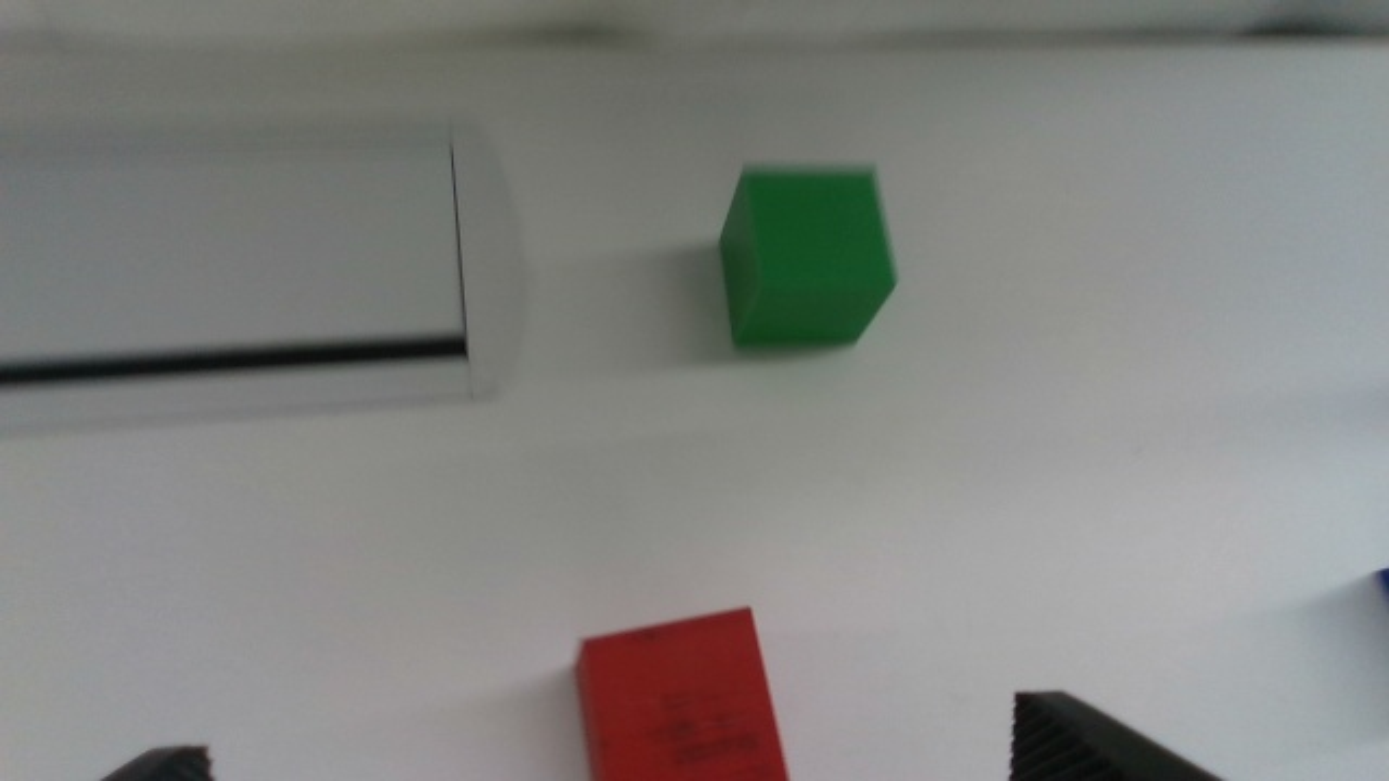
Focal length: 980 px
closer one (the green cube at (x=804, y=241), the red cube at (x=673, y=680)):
the red cube
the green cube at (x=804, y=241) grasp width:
6.5 cm
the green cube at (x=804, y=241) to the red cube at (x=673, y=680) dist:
16.4 cm
